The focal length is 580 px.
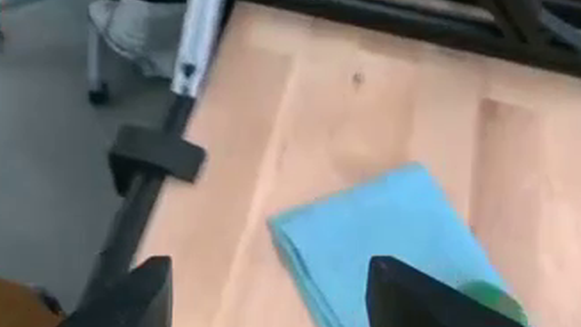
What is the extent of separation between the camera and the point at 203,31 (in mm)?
422

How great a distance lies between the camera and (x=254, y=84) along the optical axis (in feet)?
1.44

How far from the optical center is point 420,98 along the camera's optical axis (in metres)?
0.45

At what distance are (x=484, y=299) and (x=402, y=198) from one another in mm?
83

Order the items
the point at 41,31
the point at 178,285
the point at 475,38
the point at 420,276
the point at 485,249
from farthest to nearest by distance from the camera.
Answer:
the point at 41,31, the point at 475,38, the point at 485,249, the point at 178,285, the point at 420,276

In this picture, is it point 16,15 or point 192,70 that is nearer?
point 192,70

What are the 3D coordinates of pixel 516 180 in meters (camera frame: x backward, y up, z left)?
(-0.418, -0.012, -0.154)

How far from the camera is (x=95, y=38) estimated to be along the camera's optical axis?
1.51 meters

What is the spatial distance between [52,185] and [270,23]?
1036 millimetres

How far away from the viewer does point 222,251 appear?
35.9 cm

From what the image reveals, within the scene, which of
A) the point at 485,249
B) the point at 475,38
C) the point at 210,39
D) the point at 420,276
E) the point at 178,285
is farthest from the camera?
the point at 475,38

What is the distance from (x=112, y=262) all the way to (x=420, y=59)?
284 millimetres

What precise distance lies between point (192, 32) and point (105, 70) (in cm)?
122.6

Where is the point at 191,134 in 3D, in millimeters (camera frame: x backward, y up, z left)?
(-404, 21, 71)

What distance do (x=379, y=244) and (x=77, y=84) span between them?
52.95 inches

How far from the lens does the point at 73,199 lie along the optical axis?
132.1cm

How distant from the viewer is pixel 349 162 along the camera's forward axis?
1.342 ft

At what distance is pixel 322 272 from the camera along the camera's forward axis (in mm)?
345

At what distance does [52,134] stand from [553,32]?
1247mm

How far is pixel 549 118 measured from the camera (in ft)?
1.49

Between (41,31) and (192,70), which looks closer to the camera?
(192,70)

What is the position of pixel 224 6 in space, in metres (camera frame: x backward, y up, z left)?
(-0.474, 0.129, 0.055)

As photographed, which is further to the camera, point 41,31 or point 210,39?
point 41,31
